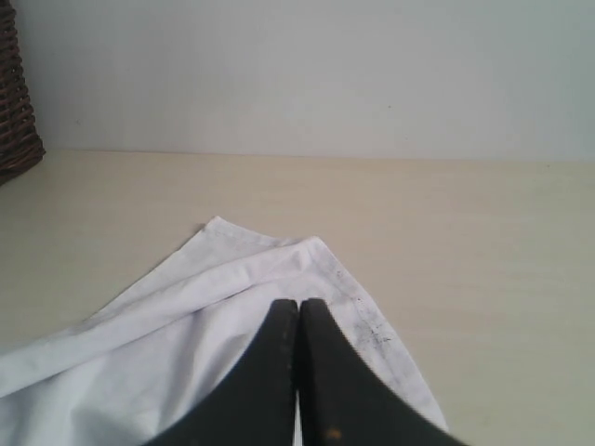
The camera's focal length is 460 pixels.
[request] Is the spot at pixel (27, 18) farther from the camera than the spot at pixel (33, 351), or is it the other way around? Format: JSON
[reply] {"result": "spot at pixel (27, 18)"}
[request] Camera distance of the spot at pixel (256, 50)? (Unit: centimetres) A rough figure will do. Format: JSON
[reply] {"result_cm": 58}
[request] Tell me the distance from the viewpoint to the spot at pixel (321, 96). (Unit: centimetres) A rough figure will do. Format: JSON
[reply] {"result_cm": 61}
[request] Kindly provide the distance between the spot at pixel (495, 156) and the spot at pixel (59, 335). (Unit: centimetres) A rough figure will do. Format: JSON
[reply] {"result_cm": 59}
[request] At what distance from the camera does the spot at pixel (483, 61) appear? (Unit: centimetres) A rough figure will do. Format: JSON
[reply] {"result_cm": 58}
